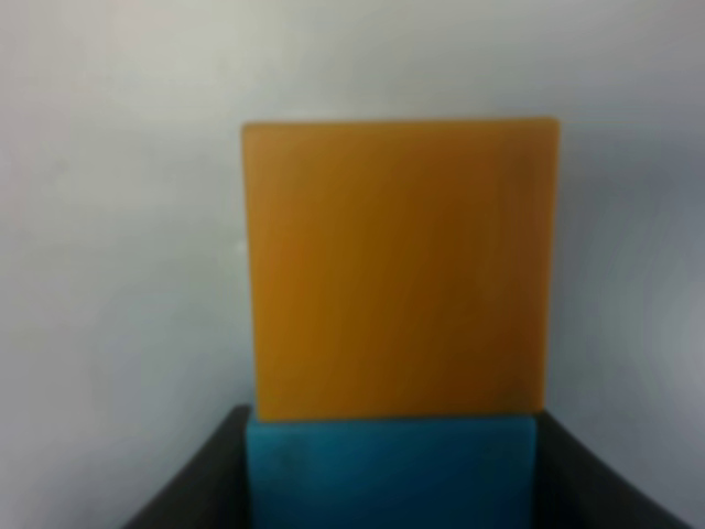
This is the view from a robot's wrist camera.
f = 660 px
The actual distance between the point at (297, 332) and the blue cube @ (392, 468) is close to twenty-six millimetres.
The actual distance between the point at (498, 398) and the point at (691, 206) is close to fifty-four millimetres.
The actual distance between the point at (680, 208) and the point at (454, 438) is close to sixty-one millimetres.
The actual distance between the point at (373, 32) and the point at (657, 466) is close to eighty-five millimetres.
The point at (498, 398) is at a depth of one hundred three millimetres.
